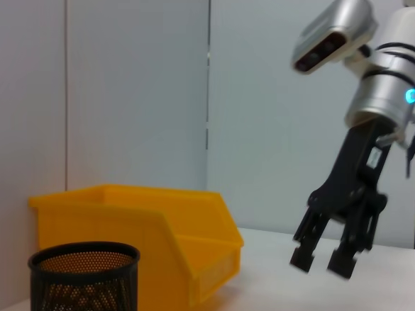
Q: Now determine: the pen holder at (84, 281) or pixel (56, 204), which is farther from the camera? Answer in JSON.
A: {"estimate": "pixel (56, 204)"}
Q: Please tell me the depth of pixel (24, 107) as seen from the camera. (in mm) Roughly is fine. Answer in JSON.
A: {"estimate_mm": 492}
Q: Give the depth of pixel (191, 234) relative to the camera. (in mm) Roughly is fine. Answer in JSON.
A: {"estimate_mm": 558}
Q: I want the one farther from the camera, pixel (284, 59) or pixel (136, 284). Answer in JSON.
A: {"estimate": "pixel (284, 59)"}
